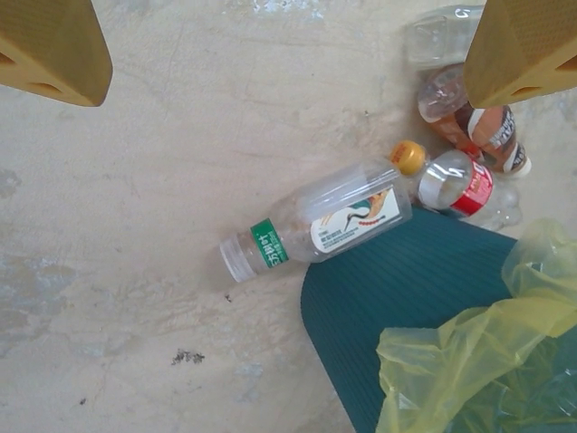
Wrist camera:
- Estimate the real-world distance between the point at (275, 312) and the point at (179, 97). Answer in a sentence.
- The estimated distance from the point at (179, 97) to the point at (275, 312) is 227 mm.
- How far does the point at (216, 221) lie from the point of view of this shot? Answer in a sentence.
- The distance from the camera to the point at (216, 221) is 318 mm.
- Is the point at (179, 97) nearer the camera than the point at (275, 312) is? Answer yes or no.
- Yes
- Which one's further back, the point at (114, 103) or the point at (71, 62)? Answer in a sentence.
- Depth comparison of the point at (114, 103) and the point at (71, 62): the farther is the point at (114, 103).
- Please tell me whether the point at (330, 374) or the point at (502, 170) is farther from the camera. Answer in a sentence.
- Of the point at (330, 374) and the point at (502, 170), the more distant from the viewpoint is the point at (502, 170).
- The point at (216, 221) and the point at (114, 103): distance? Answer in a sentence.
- The point at (216, 221) and the point at (114, 103) sit about 122 mm from each other.
